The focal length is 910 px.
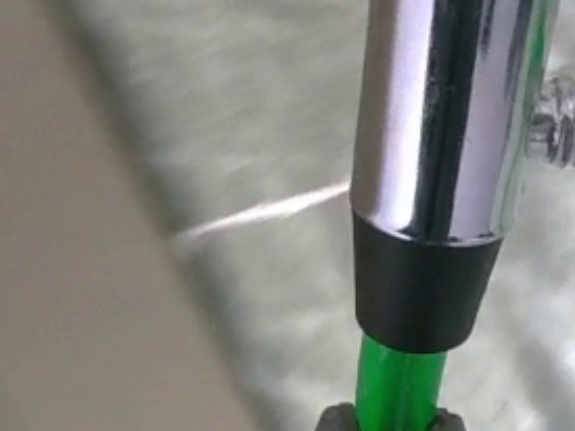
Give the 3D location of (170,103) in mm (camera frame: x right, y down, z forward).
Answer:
(-33, -32, 279)

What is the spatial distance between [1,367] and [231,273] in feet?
0.276

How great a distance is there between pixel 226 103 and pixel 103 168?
0.042 m

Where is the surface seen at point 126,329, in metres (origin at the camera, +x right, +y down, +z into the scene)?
(-0.045, 0.033, 0.268)

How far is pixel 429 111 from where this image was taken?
0.336 feet

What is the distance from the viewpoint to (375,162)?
110 mm

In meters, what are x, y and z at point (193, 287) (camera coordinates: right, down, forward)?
(-0.029, 0.024, 0.297)

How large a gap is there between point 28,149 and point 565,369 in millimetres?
157

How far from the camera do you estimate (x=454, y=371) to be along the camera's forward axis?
26.2 centimetres

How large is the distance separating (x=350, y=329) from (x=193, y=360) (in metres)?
0.050

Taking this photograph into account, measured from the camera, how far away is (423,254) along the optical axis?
111mm

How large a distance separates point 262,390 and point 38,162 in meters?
0.103

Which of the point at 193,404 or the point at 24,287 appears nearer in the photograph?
the point at 24,287

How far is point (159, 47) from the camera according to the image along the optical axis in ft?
0.896

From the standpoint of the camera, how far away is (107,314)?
0.863ft

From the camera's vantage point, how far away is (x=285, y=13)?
0.810ft

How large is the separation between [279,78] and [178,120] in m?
0.039

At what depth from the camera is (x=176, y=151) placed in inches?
11.22

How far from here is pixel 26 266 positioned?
0.244m
